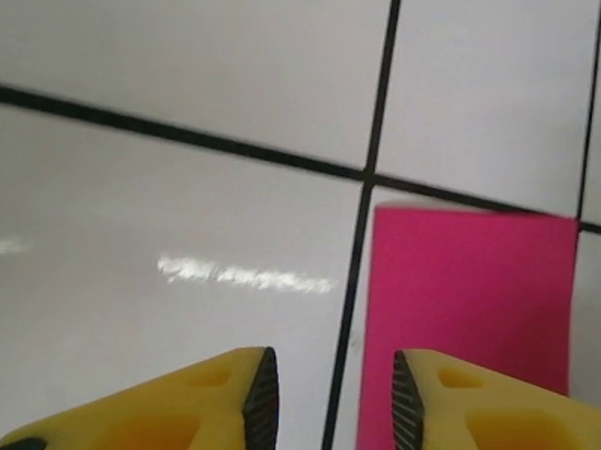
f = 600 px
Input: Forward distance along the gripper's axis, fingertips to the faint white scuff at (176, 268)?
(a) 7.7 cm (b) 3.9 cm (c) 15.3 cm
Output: b
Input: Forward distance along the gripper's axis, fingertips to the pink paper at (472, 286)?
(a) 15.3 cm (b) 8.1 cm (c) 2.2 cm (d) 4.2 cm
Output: b
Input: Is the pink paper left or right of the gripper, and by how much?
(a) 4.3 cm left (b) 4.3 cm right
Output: b
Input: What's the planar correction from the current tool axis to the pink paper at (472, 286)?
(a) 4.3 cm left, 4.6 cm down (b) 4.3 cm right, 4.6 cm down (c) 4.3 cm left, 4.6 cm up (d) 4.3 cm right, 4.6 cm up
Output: b
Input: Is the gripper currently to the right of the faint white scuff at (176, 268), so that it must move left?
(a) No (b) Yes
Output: b
